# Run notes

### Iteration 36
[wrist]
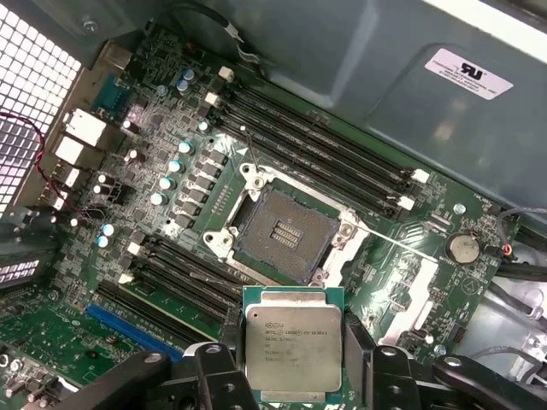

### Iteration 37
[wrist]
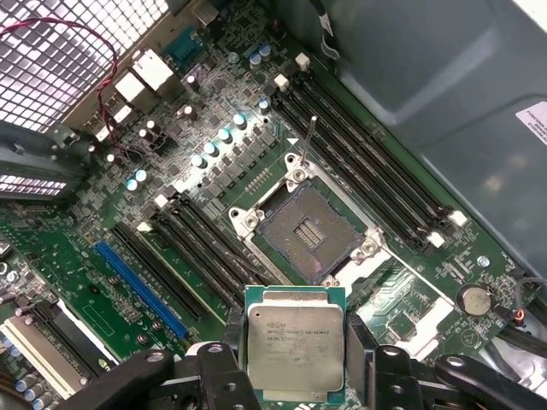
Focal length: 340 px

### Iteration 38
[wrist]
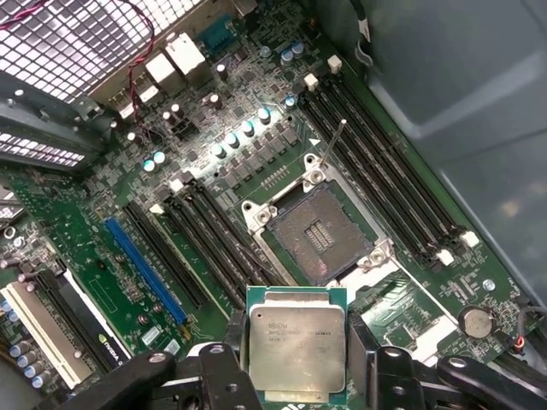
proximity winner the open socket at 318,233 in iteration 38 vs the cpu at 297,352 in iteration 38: the cpu
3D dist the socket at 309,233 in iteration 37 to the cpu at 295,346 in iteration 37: 10.2 cm
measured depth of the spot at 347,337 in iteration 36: 14.1 cm
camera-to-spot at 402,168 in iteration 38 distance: 23.9 cm
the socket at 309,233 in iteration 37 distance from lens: 24.2 cm
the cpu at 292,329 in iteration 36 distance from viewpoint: 15.0 cm
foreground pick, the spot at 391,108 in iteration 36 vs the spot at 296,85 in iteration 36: the spot at 391,108 in iteration 36
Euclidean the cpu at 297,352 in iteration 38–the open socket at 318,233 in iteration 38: 10.4 cm
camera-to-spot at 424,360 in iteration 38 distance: 19.0 cm
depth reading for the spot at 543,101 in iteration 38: 12.7 cm
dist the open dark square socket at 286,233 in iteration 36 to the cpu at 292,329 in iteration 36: 9.9 cm
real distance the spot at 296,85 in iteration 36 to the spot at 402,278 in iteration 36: 15.5 cm
